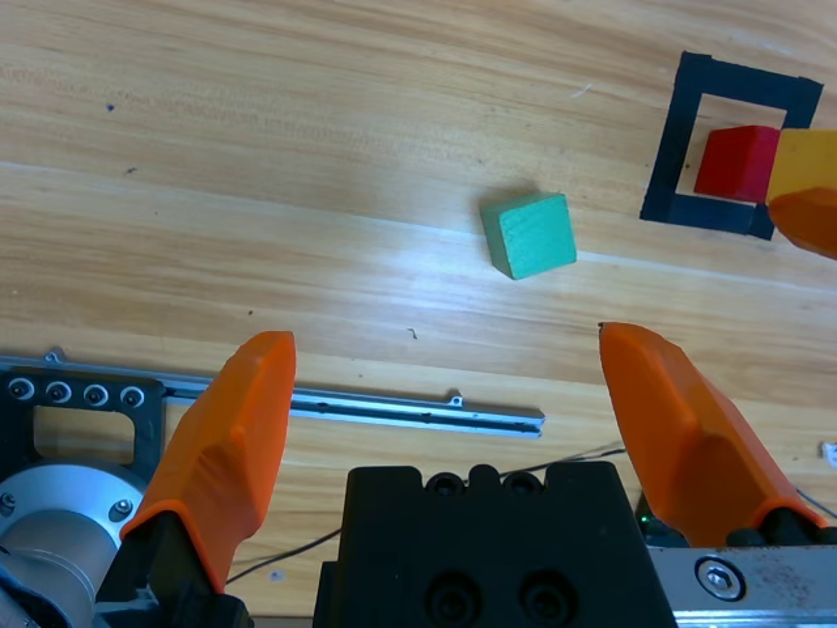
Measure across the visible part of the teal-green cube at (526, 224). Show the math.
True span ≈ 4.3 cm
Edge pixels: (520, 198), (539, 272)
Span in pixels = √((539 - 520)² + (272 - 198)²) = 76 px
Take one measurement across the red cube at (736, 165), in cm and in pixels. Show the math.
True span ≈ 4.2 cm
Edge pixels: (728, 200), (745, 127)
Span in pixels = √((745 - 728)² + (200 - 127)²) = 75 px
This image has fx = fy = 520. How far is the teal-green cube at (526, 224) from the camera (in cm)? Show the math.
Distance from the camera = focal length · true span / span in pixels = 520 · 4.3 / 76 = 29.4 cm
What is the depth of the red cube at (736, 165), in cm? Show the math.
Distance from the camera = focal length · true span / span in pixels = 520 · 4.2 / 75 = 29.1 cm
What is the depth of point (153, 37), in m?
0.28
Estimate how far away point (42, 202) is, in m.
0.29
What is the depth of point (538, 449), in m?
0.38
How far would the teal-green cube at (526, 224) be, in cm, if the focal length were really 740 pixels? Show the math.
Distance from the camera = focal length · true span / span in pixels = 740 · 4.3 / 76 = 41.9 cm
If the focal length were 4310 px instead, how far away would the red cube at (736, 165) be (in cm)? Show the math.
Distance from the camera = focal length · true span / span in pixels = 4310 · 4.2 / 75 = 241.4 cm
